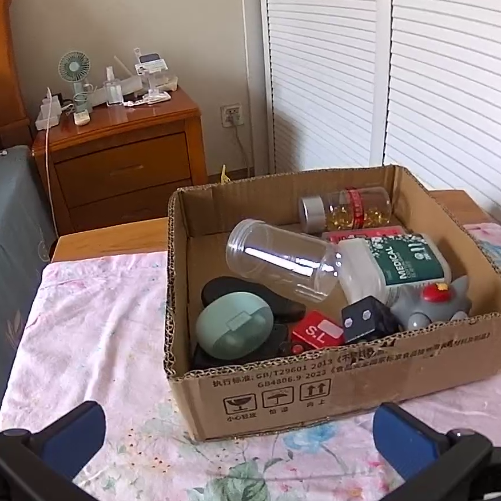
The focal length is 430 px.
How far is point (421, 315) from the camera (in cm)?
26.5
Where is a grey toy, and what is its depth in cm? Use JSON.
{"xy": [433, 305], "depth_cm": 26.1}
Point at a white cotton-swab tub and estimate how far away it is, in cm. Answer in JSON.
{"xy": [399, 265], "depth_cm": 32.2}
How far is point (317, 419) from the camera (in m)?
0.289
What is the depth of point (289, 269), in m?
0.348
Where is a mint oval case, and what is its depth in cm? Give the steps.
Pixel: (233, 330)
Edges: (199, 345), (268, 306)
Size in pixels = √((268 − 199)² + (345 − 306)²) = 79 px
Real size ≈ 5.9 cm
Depth = focal length × real size / size in pixels = 430 × 5.9 / 79 = 32.1 cm
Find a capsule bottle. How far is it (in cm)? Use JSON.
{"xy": [345, 207], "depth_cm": 41.5}
